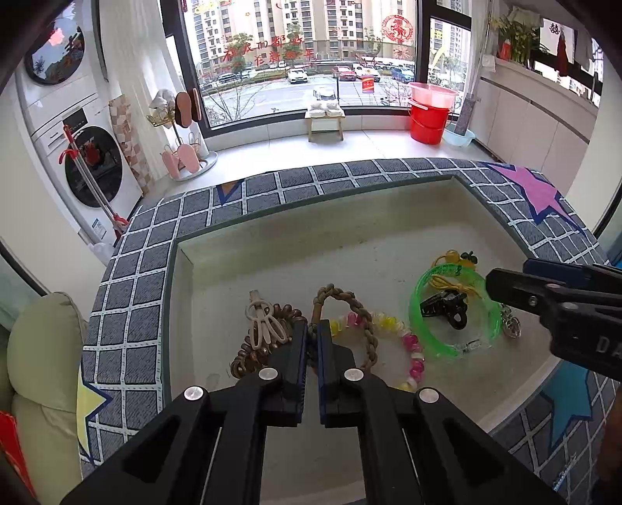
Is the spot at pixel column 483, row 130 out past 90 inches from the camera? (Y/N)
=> N
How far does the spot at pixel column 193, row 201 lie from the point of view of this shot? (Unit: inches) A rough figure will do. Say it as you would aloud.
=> Eleven inches
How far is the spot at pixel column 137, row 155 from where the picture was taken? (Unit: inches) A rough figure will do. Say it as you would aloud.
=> Forty-seven inches
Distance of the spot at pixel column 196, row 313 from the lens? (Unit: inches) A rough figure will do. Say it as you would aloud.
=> Seven inches
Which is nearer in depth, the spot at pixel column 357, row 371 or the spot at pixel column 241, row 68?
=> The spot at pixel column 357, row 371
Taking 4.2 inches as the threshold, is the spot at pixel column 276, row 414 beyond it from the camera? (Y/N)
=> N
